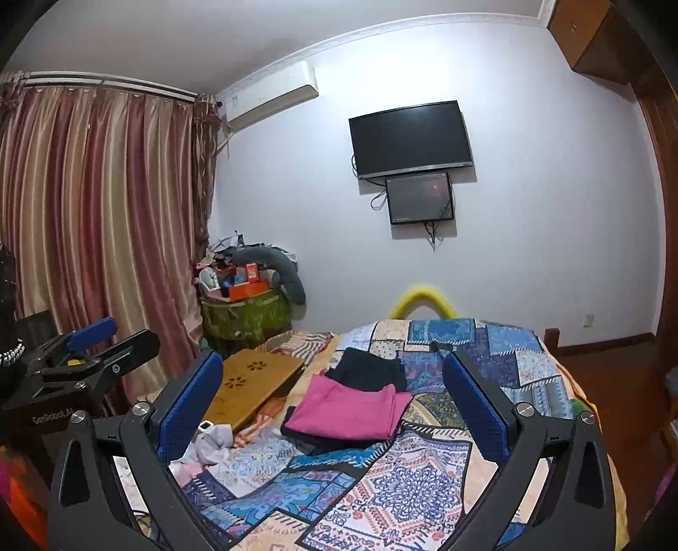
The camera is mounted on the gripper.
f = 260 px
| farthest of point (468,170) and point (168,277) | point (168,277) |
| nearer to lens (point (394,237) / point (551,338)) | point (551,338) |
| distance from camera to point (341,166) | 1.65 m |
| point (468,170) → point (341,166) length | 0.83 m |
